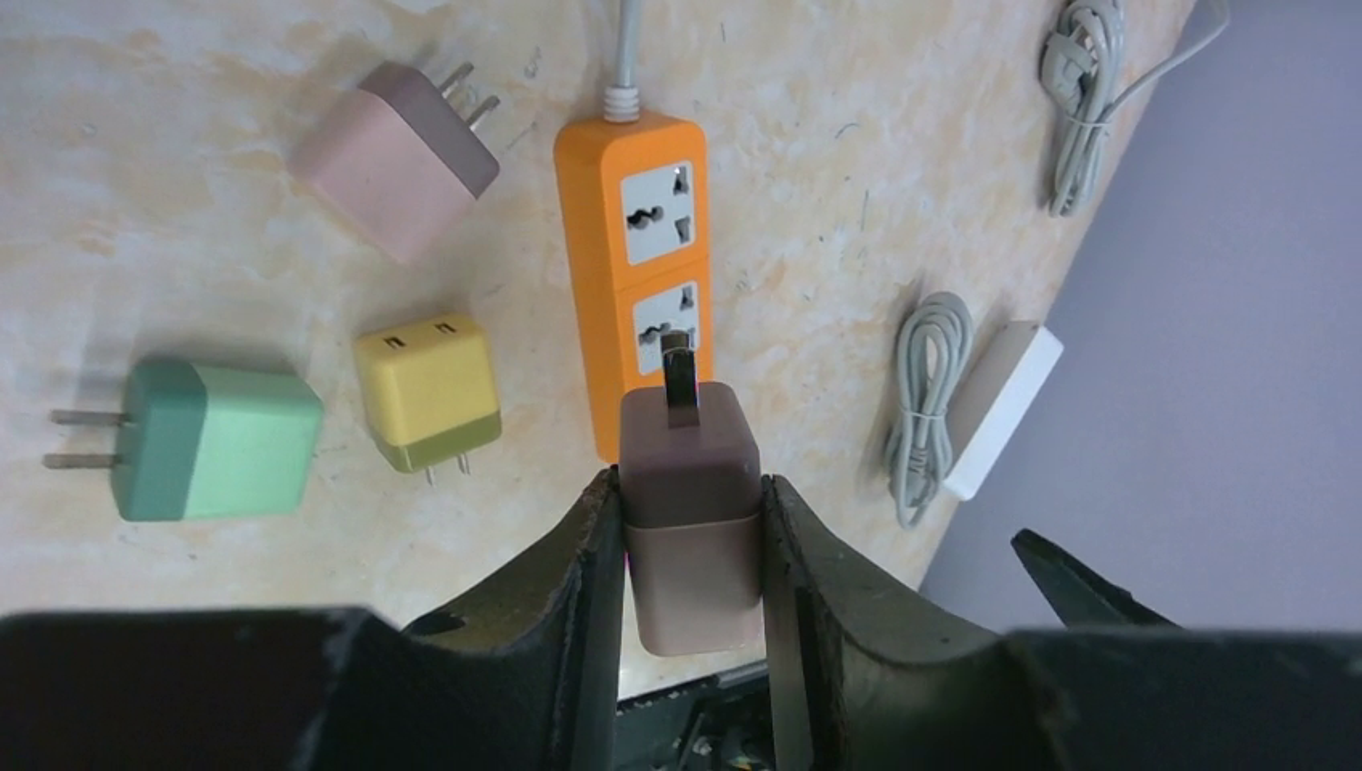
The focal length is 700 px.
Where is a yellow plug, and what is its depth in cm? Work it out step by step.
Position in the image: (428, 384)
Edge pixels: (413, 322), (446, 458)
Apparent size = √((446 - 413)² + (458 - 322)²) = 140 px
True size ≈ 4.9 cm
Distance = focal length · true size / apparent size = 700 · 4.9 / 140 = 24.5 cm
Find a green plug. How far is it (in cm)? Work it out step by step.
Position in the image: (219, 426)
Edge pixels: (172, 519), (191, 365)
Apparent size = √((191 - 172)² + (519 - 365)²) = 155 px
True size ≈ 4.4 cm
Distance = focal length · true size / apparent size = 700 · 4.4 / 155 = 19.9 cm
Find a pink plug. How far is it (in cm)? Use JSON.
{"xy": [394, 161], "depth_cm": 19.6}
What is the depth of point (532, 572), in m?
0.087
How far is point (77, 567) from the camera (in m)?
0.205
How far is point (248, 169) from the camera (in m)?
0.196
